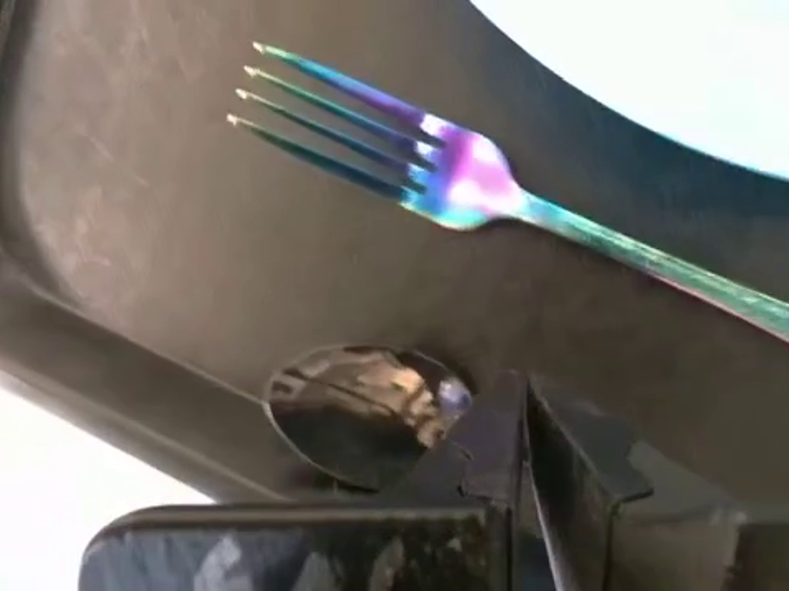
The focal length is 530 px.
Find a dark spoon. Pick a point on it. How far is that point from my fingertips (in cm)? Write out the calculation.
Where the fingertips would meet: pixel (524, 393), depth: about 11.0 cm
Dark spoon: pixel (357, 412), depth: about 13.3 cm
Ahead = object depth - fingertip depth = 13.3 - 11.0 = 2.3 cm
Right of the fingertips: about -3.9 cm
Down from the fingertips: about 0.9 cm
Total distance = sqrt(ahead^2 + right^2 + down^2) = sqrt(2.3^2 + (-3.9)^2 + 0.9^2) = 4.6 cm
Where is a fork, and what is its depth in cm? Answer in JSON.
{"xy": [602, 232], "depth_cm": 13.6}
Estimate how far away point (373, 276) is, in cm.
15.1
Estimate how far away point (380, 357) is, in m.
0.14
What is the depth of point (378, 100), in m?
0.15
